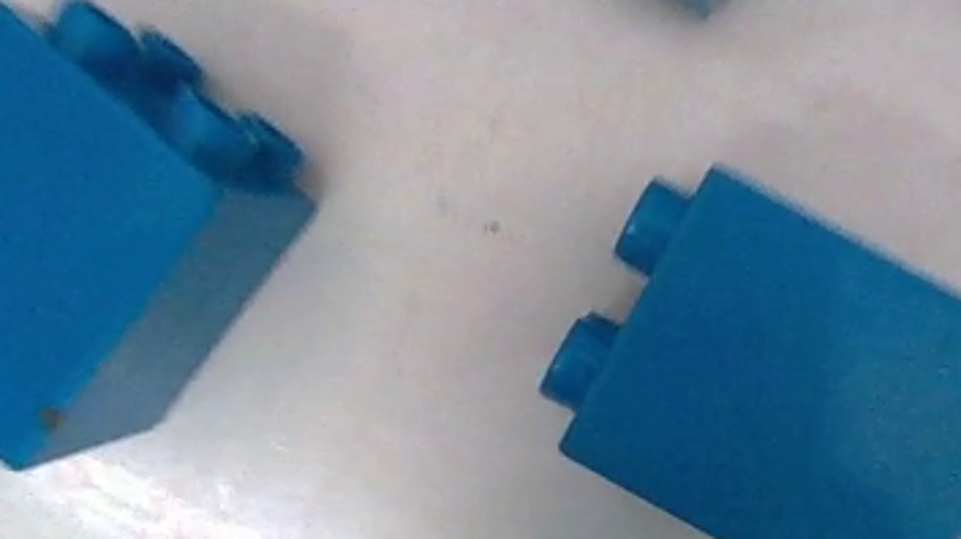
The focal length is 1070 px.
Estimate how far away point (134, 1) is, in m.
0.136
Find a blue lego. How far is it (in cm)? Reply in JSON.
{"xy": [74, 221], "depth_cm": 10.8}
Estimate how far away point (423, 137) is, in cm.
13.4
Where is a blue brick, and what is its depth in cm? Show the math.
Pixel: (793, 393)
Edges: (716, 535), (870, 250)
Span in the image = √((870 - 716)² + (535 - 250)²) = 324 px
True span ≈ 3.1 cm
Distance from the camera = focal length × true span / span in the image = 1070 × 3.1 / 324 = 10.2 cm
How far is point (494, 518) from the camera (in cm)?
13.9
